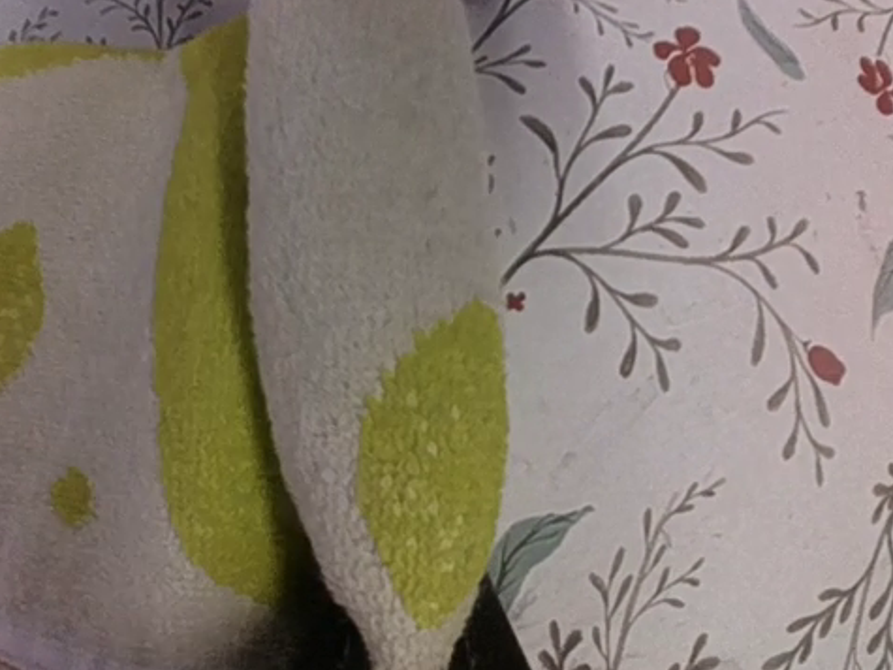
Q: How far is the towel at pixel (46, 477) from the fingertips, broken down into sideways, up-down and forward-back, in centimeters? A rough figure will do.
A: The three-part move needed to put the fingertips on the towel at pixel (46, 477) is 6 centimeters left, 2 centimeters up and 0 centimeters forward.
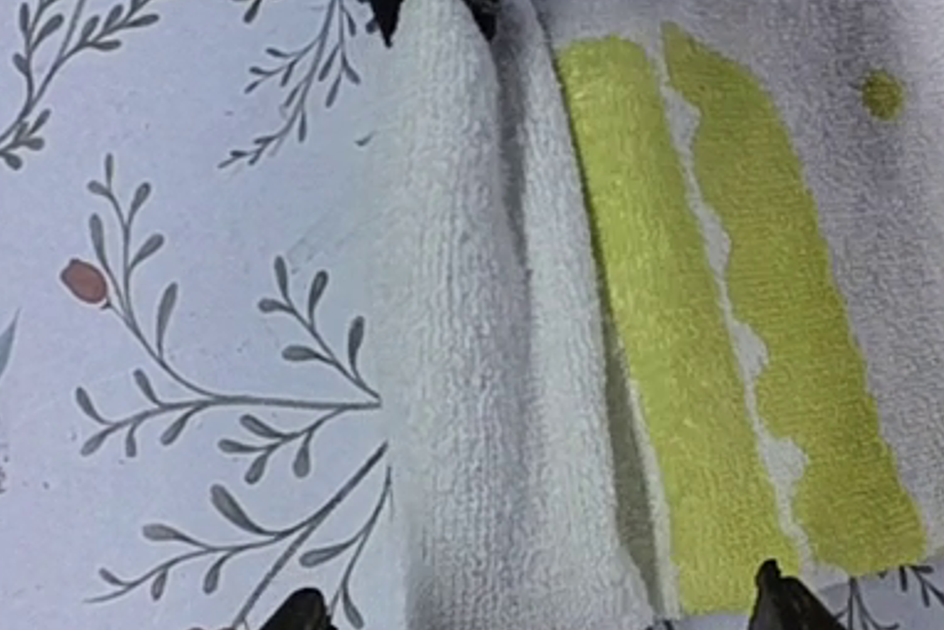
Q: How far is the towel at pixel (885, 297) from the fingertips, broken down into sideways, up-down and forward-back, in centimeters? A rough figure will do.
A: The three-part move needed to put the fingertips on the towel at pixel (885, 297) is 7 centimeters right, 0 centimeters up and 7 centimeters forward.
